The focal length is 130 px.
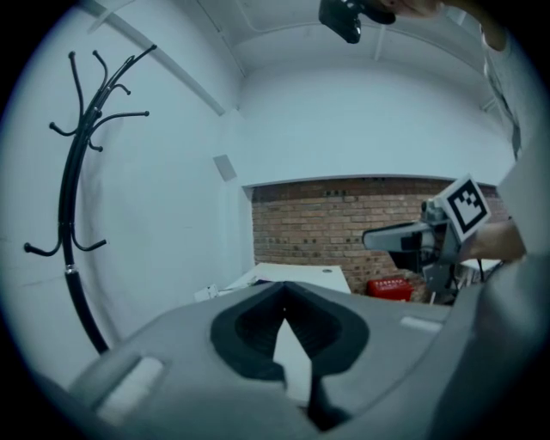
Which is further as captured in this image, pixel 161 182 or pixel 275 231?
pixel 275 231

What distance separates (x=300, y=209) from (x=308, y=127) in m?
0.702

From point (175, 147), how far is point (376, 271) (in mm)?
1756

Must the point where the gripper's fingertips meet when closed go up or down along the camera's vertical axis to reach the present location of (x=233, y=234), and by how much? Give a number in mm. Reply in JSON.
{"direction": "down", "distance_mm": 84}

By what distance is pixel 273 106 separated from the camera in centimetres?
102.2

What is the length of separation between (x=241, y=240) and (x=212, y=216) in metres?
0.310

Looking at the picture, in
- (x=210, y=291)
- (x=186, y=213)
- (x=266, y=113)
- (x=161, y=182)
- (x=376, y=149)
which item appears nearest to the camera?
(x=210, y=291)

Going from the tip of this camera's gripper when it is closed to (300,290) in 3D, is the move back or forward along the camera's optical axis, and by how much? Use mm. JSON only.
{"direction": "back", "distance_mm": 19}

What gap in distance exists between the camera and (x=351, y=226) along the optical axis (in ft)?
3.215

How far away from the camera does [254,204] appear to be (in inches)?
47.96

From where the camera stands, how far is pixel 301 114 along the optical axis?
0.951 m

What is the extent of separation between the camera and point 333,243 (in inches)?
40.04

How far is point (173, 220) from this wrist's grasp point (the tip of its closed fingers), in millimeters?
812

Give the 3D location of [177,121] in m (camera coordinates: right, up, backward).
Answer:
(-0.662, 0.628, -0.592)

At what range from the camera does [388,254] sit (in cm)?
88.1

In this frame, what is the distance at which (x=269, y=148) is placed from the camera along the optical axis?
3.357ft

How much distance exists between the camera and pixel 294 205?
111.7 centimetres

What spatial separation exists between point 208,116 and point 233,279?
142.6 cm

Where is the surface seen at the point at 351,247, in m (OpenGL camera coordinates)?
(0.595, -0.243, -0.975)

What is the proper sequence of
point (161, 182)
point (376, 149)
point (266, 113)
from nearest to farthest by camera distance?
point (161, 182) < point (376, 149) < point (266, 113)

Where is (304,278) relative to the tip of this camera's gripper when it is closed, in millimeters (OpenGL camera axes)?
(134, -289, -564)

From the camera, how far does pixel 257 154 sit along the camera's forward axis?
1.052 m

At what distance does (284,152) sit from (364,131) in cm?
68.7

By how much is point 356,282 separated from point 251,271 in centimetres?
88.0

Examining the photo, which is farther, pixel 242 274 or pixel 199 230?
pixel 242 274

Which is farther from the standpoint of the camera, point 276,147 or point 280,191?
point 280,191

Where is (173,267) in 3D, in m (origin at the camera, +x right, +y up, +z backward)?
(-0.610, -0.289, -0.594)
